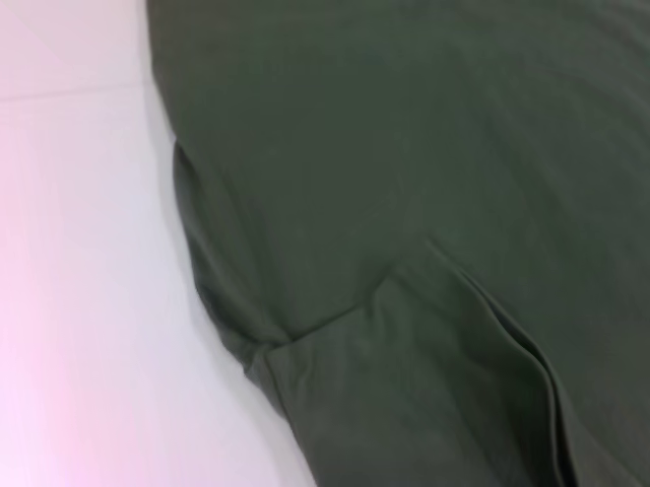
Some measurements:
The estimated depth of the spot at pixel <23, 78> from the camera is 0.327 m.
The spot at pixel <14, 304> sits 0.258 m from the camera.
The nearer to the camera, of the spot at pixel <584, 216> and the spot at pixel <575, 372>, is the spot at pixel <575, 372>.
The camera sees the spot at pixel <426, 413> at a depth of 0.240 m.
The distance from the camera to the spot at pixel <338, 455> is 0.230 m.
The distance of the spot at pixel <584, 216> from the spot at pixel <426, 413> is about 0.128 m.
